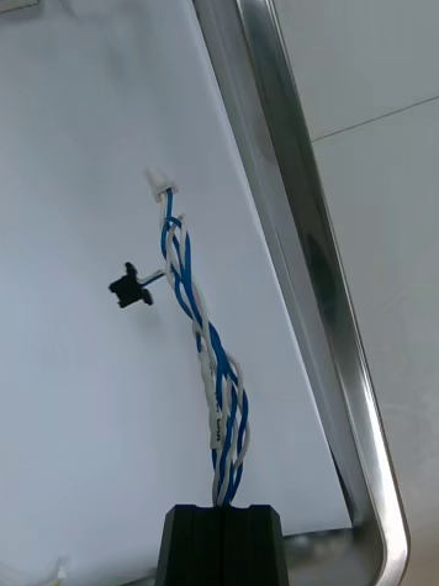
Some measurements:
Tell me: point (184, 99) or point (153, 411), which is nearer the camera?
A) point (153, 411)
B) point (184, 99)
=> B)
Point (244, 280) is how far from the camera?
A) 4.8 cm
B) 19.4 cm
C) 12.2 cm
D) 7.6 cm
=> B)
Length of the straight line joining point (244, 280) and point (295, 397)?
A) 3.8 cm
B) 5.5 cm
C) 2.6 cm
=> B)
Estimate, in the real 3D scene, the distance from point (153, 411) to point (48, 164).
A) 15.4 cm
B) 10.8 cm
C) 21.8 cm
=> B)
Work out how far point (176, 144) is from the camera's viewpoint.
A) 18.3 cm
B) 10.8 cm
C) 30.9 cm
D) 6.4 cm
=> A)
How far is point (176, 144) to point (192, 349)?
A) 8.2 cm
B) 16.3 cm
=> A)
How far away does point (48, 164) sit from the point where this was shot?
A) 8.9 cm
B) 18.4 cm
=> B)
